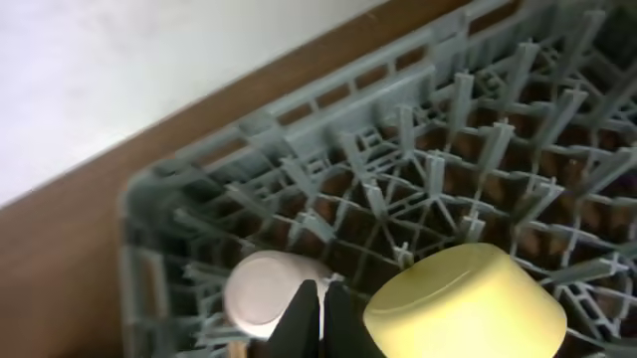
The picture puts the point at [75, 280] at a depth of 0.414 m.
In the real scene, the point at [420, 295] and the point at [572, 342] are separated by 0.149 m, point to point.
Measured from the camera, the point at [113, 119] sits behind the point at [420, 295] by 0.268 m.
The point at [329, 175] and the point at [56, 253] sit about 0.399 m from each other.
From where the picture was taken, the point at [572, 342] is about 0.235 m away.
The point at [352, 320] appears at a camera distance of 0.068 m.
